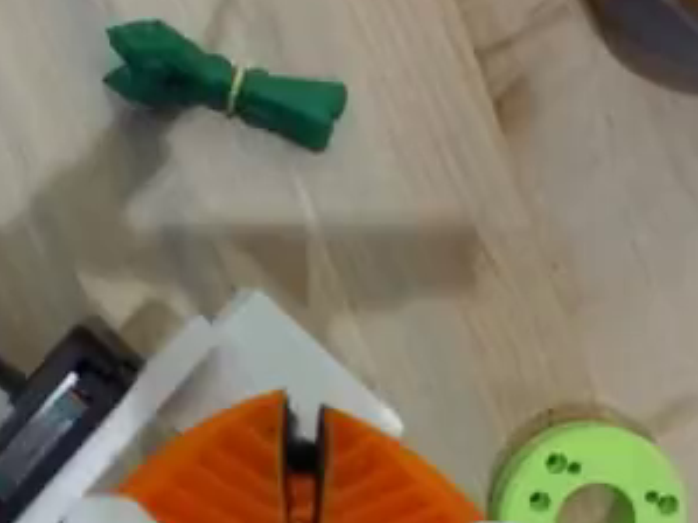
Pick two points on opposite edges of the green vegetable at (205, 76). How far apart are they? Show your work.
Actual span ≈ 9.4 cm
Opposite edges: (116, 53), (342, 113)
Span in pixels = √((342 − 116)² + (113 − 53)²) = 234 px
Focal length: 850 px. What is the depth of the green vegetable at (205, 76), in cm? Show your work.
Depth = focal length × actual span / span in pixels = 850 × 9.4 / 234 = 34.1 cm
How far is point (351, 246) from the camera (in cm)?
38.1
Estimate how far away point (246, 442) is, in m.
0.16
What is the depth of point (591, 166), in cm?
38.2
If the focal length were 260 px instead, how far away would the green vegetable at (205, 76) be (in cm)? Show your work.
Depth = focal length × actual span / span in pixels = 260 × 9.4 / 234 = 10.4 cm
